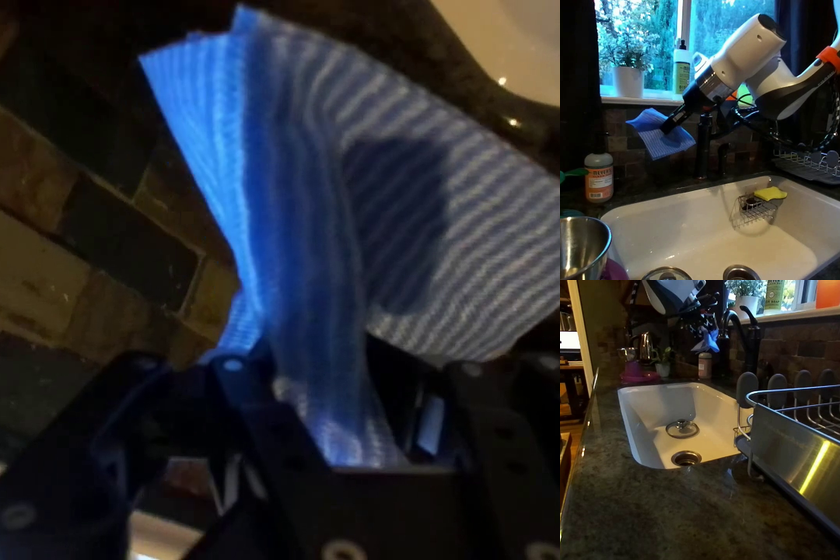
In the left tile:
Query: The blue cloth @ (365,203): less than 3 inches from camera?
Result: no
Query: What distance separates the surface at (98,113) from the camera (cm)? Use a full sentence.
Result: The surface at (98,113) lies at roughly 32.1 centimetres from the camera.
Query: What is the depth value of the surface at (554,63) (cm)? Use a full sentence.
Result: The estimated depth of the surface at (554,63) from the camera is 34.7 centimetres.
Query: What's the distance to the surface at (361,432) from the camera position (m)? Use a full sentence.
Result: In this image, the depth of the surface at (361,432) is roughly 0.135 metres.
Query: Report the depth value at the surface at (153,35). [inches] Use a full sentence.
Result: The camera is separated from the surface at (153,35) by 13.4 inches.
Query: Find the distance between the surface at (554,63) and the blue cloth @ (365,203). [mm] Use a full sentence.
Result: The distance separating the surface at (554,63) and the blue cloth @ (365,203) is roughly 251 millimetres.
